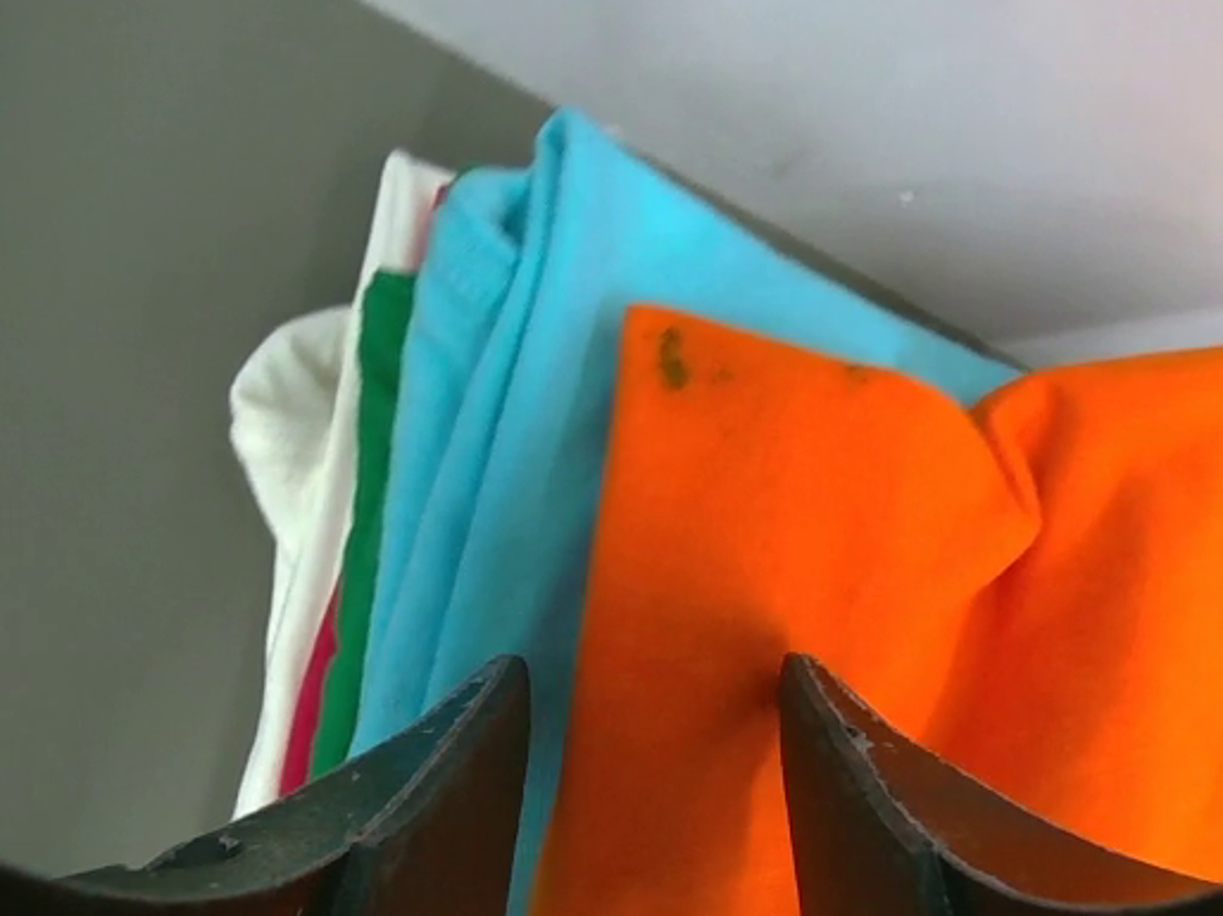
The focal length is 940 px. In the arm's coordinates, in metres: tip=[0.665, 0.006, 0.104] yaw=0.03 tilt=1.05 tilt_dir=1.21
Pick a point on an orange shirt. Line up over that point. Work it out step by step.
Orange shirt: at (914, 681)
Going straight down, the gripper lands at: (652, 671)
Offset right in the picture ≈ 0.044 m
Offset up in the picture ≈ -0.002 m
Picture right, in the arm's axes = (cos(yaw), sin(yaw)) = (cos(0.03), sin(0.03)) = (1.000, 0.030)
Picture up, in the arm's axes = (-sin(yaw), cos(yaw)) = (-0.030, 1.000)
Move = offset right * picture right + offset up * picture up = 0.044 * (1.000, 0.030) + (-0.002) * (-0.030, 1.000) = (0.044, -0.001) m
Goal = tip + move = (0.665, 0.006) + (0.044, -0.001) = (0.709, 0.005) m
Length of the move = sqrt(0.044^2 + (-0.001)^2) = 0.044 m
Lined up before moving (within 0.02 m)? 0.044 >= 0.02, so no
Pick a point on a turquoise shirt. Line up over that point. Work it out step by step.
Turquoise shirt: at (486, 396)
Going straight down, the gripper lands at: (652, 671)
Offset right in the picture ≈ -0.023 m
Offset up in the picture ≈ 0.044 m
Picture right, in the arm's axes = (cos(yaw), sin(yaw)) = (cos(0.03), sin(0.03)) = (1.000, 0.030)
Picture up, in the arm's axes = (-sin(yaw), cos(yaw)) = (-0.030, 1.000)
Move = offset right * picture right + offset up * picture up = -0.023 * (1.000, 0.030) + 0.044 * (-0.030, 1.000) = (-0.024, 0.043) m
Goal = tip + move = (0.665, 0.006) + (-0.024, 0.043) = (0.641, 0.049) m
Length of the move = sqrt((-0.024)^2 + 0.043^2) = 0.049 m
Lined up before moving (within 0.02 m)? 0.049 >= 0.02, so no
